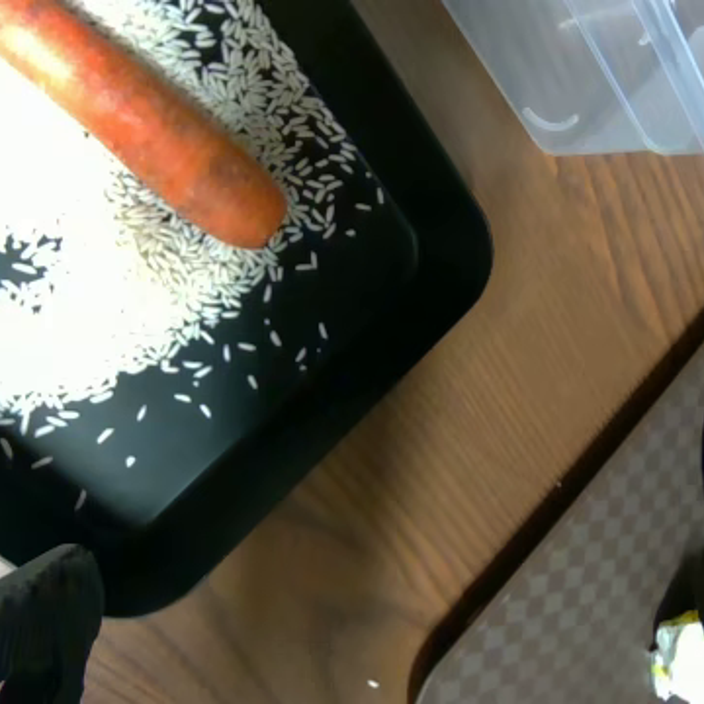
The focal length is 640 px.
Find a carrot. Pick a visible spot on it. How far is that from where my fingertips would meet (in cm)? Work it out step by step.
Where the fingertips would meet: at (394, 578), depth ≈ 9.5 cm
Carrot: at (155, 130), depth ≈ 18.6 cm
Ahead = object depth - fingertip depth = 18.6 - 9.5 = 9.1 cm
Right of the fingertips ≈ -7.1 cm
Down from the fingertips ≈ -10.0 cm
Straight-line distance = √(ahead² + right² + down²) = √(9.1² + (-7.1)² + (-10.0)²) = 15.3 cm
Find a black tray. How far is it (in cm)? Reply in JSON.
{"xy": [173, 509], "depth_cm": 23.4}
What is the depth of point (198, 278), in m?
0.225
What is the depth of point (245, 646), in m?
0.263
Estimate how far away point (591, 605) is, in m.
0.351
